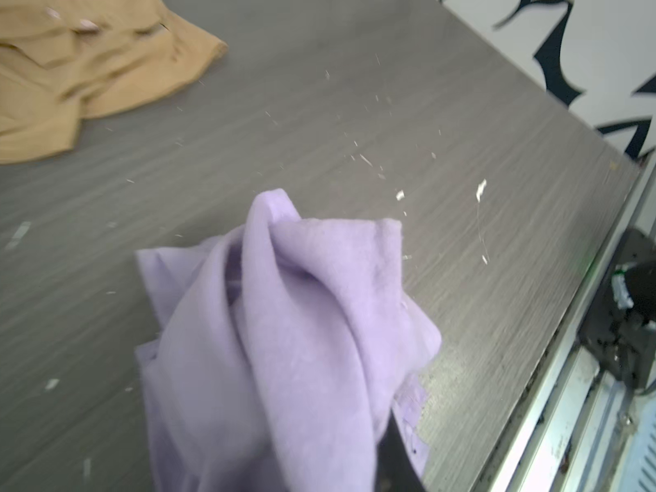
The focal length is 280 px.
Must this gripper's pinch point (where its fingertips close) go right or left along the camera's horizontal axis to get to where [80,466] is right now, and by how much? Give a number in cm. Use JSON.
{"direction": "left", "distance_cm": 16.3}

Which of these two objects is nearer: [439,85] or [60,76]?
[60,76]

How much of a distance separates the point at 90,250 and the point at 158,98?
17.0 centimetres

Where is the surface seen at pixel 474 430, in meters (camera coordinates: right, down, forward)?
(0.125, 0.147, 0.228)

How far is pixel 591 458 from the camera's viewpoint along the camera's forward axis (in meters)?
0.227

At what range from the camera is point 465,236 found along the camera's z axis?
302mm

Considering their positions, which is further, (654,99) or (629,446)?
(654,99)

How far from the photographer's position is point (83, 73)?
0.295 meters

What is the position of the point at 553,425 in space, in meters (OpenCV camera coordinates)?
(0.204, 0.151, 0.235)

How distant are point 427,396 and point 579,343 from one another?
0.182 metres

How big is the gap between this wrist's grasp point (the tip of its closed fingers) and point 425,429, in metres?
0.175

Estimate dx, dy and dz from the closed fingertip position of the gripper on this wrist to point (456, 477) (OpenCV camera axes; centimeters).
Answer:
(9.5, 12.3, 11.9)

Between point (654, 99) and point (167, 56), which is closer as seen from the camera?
point (167, 56)

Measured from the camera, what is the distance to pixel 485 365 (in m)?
0.250

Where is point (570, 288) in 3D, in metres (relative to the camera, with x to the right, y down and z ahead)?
(0.281, 0.046, 0.295)

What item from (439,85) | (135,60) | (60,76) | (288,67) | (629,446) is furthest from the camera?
(439,85)

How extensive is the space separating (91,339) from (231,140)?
206mm

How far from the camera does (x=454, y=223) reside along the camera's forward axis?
307 mm

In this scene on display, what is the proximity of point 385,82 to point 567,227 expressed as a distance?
0.308 meters

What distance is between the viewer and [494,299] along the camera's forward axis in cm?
27.7

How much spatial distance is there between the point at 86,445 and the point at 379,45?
0.532m

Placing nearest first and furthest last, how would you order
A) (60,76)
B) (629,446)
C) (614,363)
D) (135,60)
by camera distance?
(629,446)
(614,363)
(60,76)
(135,60)

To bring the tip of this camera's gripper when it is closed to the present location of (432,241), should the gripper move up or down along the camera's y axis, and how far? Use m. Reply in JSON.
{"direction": "up", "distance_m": 0.052}

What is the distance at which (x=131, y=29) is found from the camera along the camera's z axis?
325mm

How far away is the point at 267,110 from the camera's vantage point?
1.091 ft

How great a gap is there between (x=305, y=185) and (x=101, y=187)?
0.184 m

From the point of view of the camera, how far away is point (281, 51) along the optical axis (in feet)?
1.244
